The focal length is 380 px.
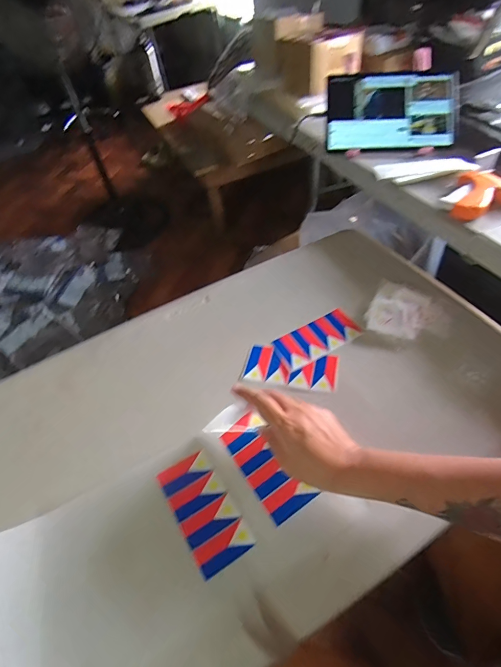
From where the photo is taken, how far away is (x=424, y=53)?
0.70 meters

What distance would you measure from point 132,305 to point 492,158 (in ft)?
4.15

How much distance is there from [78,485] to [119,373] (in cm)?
15.9

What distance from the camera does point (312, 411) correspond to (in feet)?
1.32

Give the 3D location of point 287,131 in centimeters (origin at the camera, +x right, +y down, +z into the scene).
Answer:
(9.0, -49.9, 92.8)

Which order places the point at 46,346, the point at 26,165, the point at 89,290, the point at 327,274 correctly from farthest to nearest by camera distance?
the point at 26,165
the point at 89,290
the point at 46,346
the point at 327,274

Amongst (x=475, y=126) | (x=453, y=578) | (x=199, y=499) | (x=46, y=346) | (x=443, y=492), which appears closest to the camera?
(x=443, y=492)

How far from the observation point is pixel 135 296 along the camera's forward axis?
5.055ft

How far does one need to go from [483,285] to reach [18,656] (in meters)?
0.74

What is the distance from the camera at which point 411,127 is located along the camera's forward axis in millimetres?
722

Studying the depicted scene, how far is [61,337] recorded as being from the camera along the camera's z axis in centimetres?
139.1

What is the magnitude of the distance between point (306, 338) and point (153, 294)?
43.85 inches

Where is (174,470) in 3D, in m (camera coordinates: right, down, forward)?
(-0.090, 0.161, 0.444)

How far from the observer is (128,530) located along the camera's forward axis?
1.379ft

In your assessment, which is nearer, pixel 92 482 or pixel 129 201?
pixel 92 482

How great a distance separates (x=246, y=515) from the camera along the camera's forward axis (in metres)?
0.41

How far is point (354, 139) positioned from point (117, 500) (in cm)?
73.3

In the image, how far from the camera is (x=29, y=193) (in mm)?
2209

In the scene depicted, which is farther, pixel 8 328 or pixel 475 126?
pixel 8 328

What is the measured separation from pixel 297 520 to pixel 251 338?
0.26m

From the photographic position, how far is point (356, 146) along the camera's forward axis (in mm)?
729

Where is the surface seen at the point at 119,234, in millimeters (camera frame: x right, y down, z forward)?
(-618, -468, 1779)
